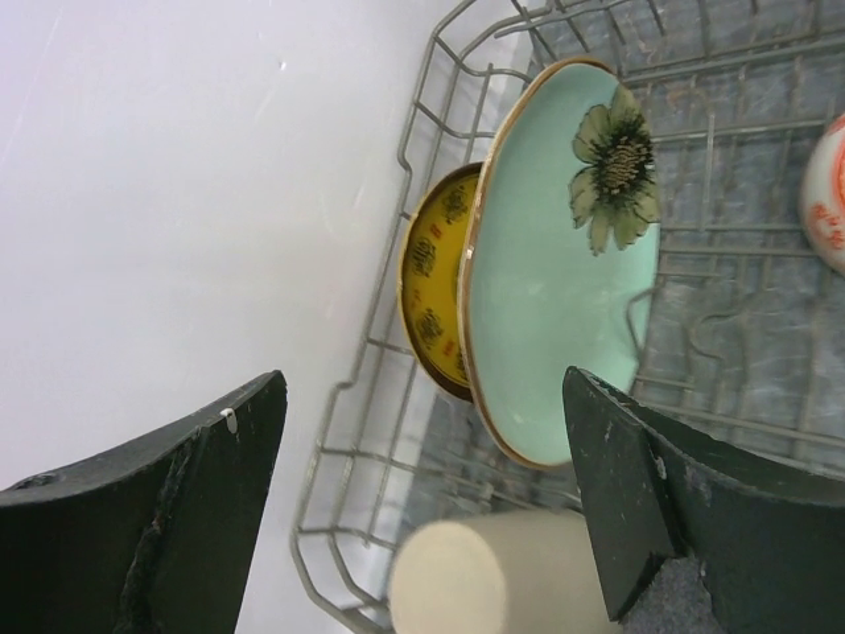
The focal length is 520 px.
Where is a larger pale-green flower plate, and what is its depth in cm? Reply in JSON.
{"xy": [564, 230], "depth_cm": 26.7}
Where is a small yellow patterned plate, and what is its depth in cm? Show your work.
Location: (432, 251)
Edges: (433, 376), (441, 180)
Size in the image = sqrt((441 - 433)^2 + (376 - 180)^2) = 196 px
Real size: about 11.4 cm
Distance from the camera = focal length * real size / size in the image = 520 * 11.4 / 196 = 30.2 cm
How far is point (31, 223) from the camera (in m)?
0.241
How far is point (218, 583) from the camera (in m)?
0.103
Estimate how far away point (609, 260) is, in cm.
31.1
